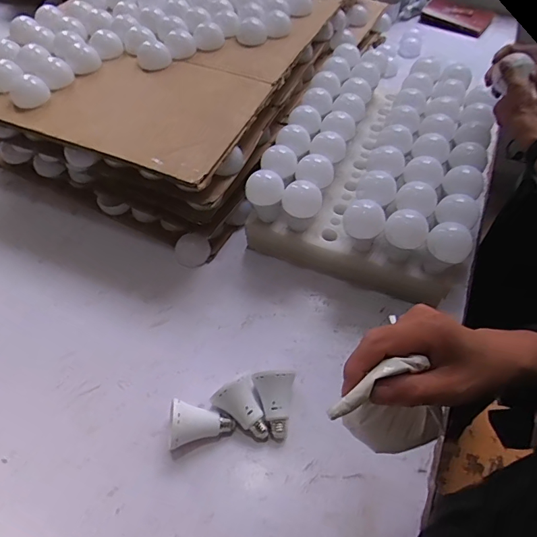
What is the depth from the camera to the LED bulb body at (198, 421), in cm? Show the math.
Edges: (170, 424), (235, 424)
Physical size parallel to the image plane: about 9.1 cm
Size in the image = 235 - 170 = 65 px
Focal length: about 430 px
Depth = focal length * physical size / size in the image = 430 * 9.1 / 65 = 60.2 cm
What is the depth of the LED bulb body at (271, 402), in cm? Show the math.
Edges: (278, 371), (276, 441)
Physical size parallel to the image plane: about 10.0 cm
Size in the image = sqrt((278 - 276)^2 + (441 - 371)^2) = 70 px
Depth = focal length * physical size / size in the image = 430 * 10.0 / 70 = 61.4 cm
